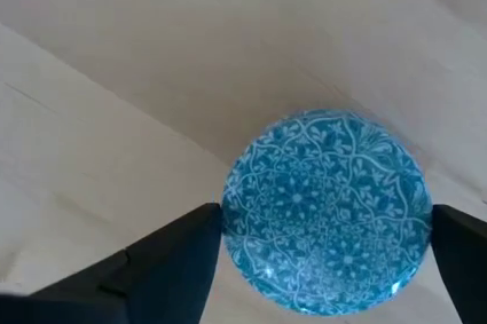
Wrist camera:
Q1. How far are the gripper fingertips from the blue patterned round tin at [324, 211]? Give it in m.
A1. around 0.006 metres

